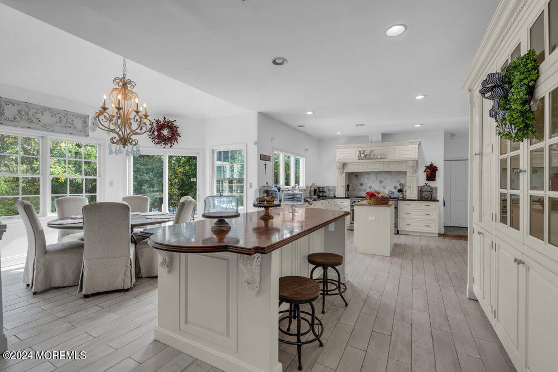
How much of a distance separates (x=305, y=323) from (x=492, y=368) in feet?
4.35

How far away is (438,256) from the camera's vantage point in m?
4.51

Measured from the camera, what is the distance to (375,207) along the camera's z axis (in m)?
4.55

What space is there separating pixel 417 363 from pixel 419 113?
4654 millimetres

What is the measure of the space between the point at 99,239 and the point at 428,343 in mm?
3298

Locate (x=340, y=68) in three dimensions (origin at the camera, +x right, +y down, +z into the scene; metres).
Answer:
(0.74, -1.42, 3.15)

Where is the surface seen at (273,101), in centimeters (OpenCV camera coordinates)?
(-10, -143, 442)

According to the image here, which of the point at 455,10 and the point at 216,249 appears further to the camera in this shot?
the point at 455,10

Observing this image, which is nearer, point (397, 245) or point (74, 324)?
point (74, 324)

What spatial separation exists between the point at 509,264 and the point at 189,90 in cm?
443

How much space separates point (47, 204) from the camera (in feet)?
14.1

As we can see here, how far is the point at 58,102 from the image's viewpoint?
4352 mm

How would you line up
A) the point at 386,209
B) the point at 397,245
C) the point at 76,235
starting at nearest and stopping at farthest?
the point at 76,235, the point at 386,209, the point at 397,245

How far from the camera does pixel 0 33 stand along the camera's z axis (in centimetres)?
260

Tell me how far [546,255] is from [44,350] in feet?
10.7

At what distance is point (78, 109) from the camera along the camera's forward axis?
462 centimetres

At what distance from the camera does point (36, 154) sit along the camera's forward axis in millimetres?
4230

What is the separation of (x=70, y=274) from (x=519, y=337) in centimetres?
422

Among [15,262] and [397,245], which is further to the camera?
[397,245]

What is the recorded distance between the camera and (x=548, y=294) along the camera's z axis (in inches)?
49.5

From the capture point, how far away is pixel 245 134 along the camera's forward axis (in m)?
5.25

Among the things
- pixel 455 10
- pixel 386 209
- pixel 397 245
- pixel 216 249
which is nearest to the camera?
pixel 216 249

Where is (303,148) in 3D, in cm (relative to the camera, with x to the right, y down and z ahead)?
(66, -103, 708)
